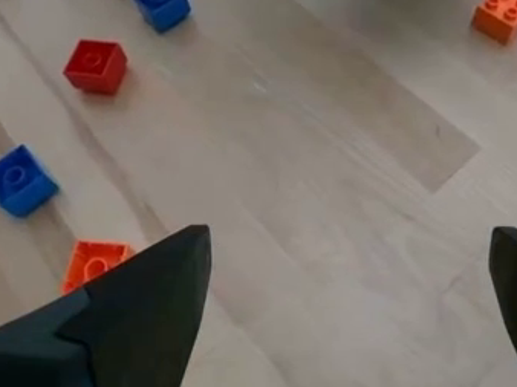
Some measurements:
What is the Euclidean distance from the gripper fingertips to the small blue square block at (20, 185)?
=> 11.0 in.
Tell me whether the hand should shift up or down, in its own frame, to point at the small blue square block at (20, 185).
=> Down.
